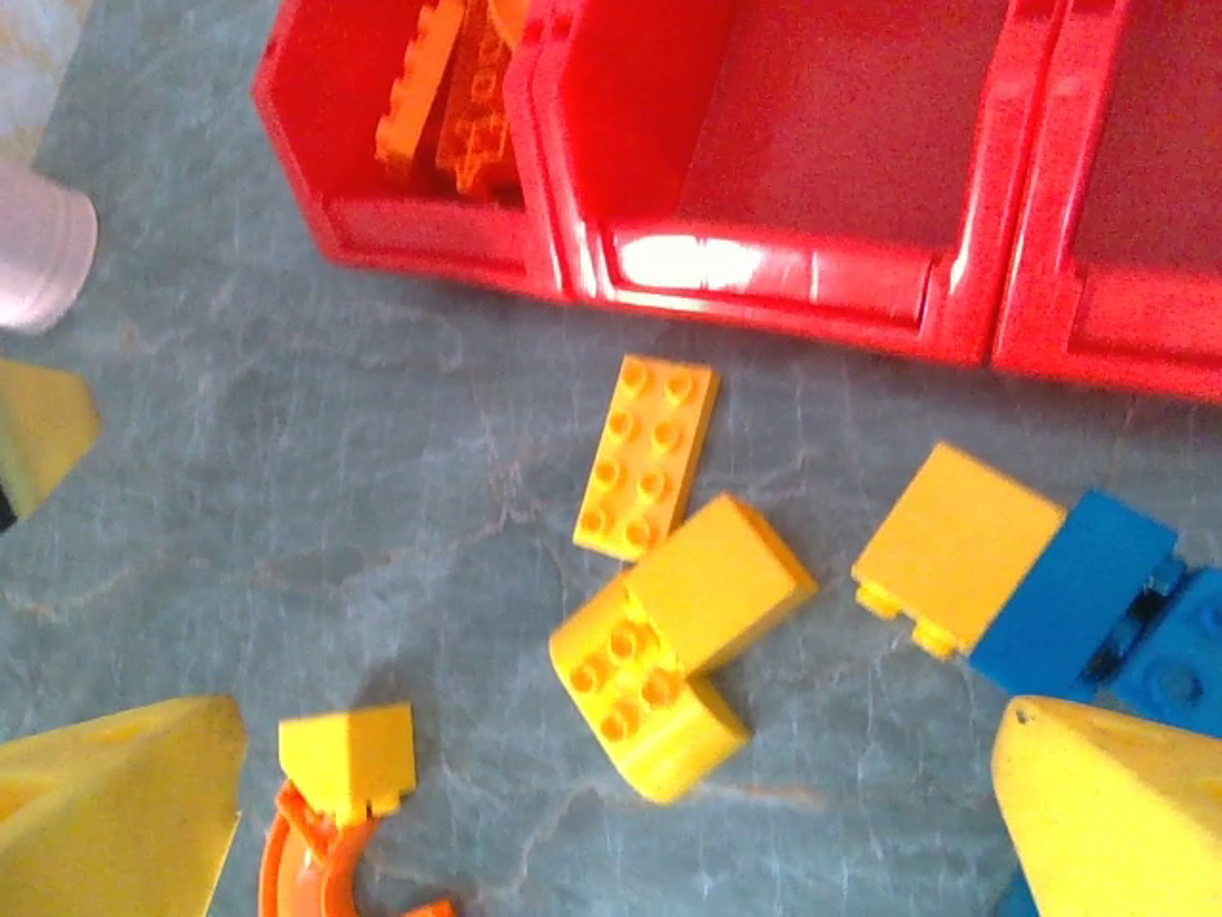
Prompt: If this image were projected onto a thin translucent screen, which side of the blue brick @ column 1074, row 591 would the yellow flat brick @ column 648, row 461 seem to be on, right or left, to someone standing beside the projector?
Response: left

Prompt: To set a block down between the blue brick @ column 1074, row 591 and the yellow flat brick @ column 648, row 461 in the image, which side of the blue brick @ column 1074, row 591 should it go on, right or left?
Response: left

